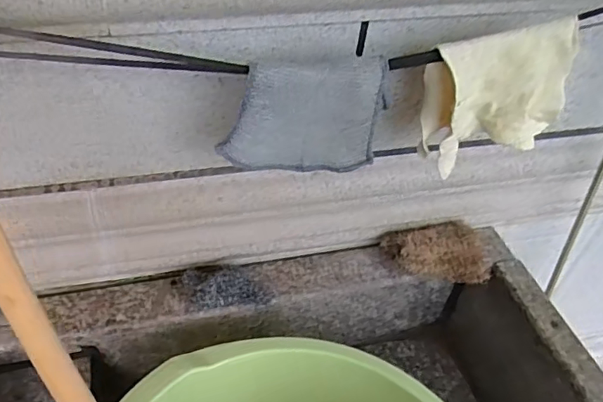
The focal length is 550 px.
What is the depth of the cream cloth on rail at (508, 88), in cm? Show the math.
Endpoints: (574, 16), (443, 178)
Real size: about 18.6 cm
Size in pixels = sqrt((574 - 443)^2 + (178 - 16)^2) = 208 px
Distance from the camera = focal length * real size / size in pixels = 550 * 18.6 / 208 = 49.2 cm
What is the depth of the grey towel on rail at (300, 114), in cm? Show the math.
Endpoints: (216, 148), (372, 148)
Real size: about 13.2 cm
Size in pixels = 372 - 216 = 156 px
Distance from the camera = focal length * real size / size in pixels = 550 * 13.2 / 156 = 46.5 cm
